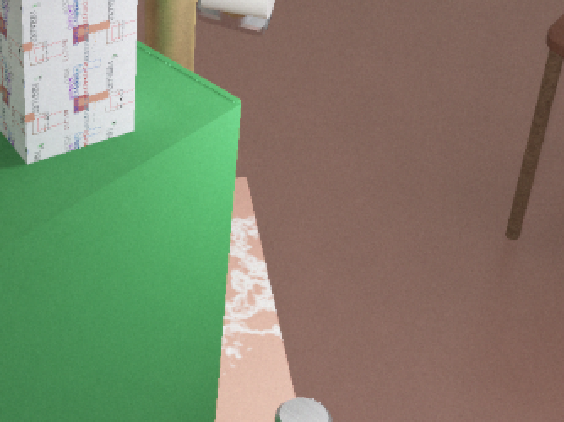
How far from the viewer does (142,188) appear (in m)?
1.151

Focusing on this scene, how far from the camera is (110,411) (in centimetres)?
127.6

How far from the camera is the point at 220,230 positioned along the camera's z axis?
127.5 cm

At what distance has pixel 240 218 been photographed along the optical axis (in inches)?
71.65

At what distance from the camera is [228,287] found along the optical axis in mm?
1724

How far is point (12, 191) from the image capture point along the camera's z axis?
1.097 metres

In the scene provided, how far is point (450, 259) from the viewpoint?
2.901 metres
